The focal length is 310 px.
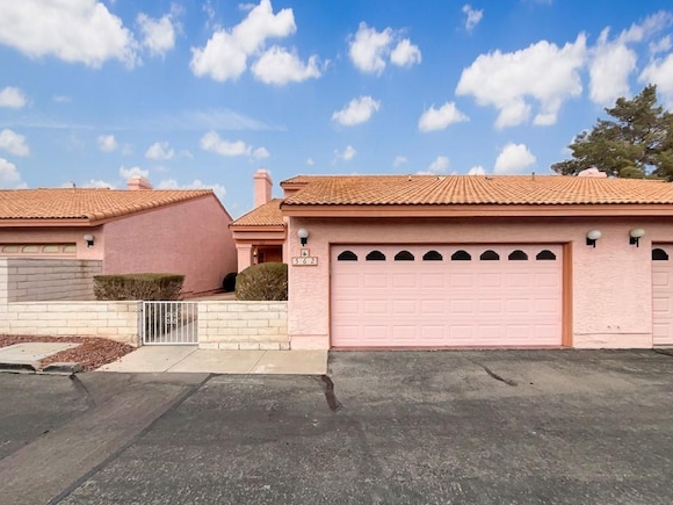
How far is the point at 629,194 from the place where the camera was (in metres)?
7.15

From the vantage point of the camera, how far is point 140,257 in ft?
39.2

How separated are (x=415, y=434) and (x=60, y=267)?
33.7ft

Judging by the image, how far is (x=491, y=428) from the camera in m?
3.62

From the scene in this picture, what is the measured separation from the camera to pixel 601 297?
6.75 meters

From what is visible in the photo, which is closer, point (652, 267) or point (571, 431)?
point (571, 431)

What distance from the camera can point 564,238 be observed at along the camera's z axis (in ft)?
22.5

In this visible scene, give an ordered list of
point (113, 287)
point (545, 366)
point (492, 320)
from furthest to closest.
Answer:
point (113, 287), point (492, 320), point (545, 366)

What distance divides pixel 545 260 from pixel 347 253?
4.45 meters

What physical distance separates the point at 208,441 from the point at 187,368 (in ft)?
8.58

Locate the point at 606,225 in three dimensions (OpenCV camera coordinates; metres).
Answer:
(5.94, -0.58, 6.87)

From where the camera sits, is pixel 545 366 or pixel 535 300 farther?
pixel 535 300

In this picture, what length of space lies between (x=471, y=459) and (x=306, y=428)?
1.81m

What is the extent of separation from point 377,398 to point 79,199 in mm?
14989

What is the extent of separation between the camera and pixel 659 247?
22.7 ft

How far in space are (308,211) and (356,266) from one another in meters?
1.63

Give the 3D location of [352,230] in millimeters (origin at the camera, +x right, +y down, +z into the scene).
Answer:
(347, -480, 6920)

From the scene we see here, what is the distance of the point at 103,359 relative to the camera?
6058mm

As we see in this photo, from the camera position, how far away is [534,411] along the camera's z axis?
4033mm

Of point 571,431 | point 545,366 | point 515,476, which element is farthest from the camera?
point 545,366

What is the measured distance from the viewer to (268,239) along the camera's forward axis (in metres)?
12.6

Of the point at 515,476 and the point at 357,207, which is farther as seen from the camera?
the point at 357,207

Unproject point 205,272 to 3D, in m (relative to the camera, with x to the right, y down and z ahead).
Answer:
(-6.98, 1.07, 16.69)
